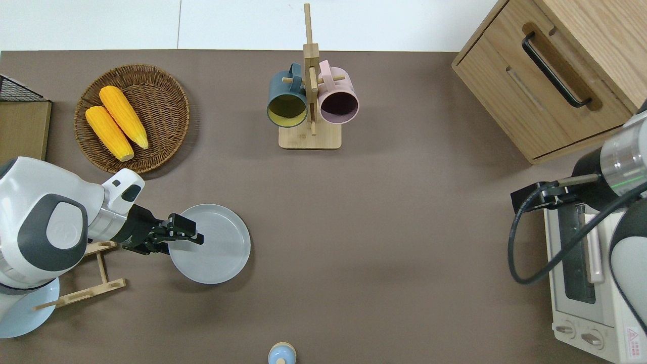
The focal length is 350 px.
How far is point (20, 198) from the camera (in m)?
0.471
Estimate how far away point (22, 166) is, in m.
0.487
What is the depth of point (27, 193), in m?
0.477
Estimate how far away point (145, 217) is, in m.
0.642
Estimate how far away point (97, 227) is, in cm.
56.7
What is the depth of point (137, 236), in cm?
62.8
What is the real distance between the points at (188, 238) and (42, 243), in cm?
27.0
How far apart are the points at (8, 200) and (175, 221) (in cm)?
24.6
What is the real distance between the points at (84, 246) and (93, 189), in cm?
10.9
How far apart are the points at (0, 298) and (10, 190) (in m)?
0.155
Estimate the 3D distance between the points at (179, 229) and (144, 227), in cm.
6.0
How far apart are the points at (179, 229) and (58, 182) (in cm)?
21.1
